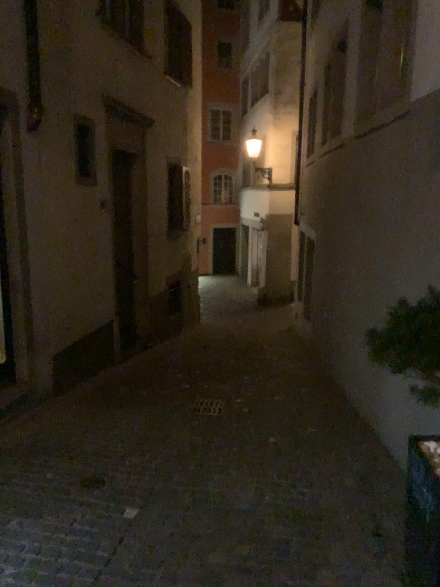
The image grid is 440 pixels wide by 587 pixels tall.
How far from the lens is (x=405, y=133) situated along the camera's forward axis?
12.3 feet

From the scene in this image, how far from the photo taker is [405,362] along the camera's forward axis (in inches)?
75.4

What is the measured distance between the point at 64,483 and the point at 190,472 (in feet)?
2.96

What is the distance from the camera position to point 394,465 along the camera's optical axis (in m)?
3.72

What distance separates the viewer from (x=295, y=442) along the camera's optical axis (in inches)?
167

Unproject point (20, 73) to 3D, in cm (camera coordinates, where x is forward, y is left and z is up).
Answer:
(428, 176, 189)

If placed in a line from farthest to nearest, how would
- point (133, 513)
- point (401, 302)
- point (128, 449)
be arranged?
point (128, 449) → point (133, 513) → point (401, 302)

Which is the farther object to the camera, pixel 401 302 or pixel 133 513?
pixel 133 513

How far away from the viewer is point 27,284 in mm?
4688

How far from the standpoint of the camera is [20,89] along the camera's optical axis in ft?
14.1

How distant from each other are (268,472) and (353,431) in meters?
1.26

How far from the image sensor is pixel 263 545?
2.72 m

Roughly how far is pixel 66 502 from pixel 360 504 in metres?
1.92

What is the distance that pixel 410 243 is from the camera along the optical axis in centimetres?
370

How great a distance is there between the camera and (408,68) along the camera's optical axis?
11.9 ft

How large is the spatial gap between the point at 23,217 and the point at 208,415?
8.63 ft

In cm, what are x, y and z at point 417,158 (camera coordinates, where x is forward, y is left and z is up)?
(362, -148, 97)

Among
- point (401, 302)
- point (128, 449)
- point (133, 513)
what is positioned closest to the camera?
point (401, 302)

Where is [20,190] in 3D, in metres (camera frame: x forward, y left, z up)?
(4.49, 1.85, 0.90)

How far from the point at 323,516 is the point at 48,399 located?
10.2ft

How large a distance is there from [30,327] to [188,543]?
287cm

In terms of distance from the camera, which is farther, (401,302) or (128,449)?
(128,449)
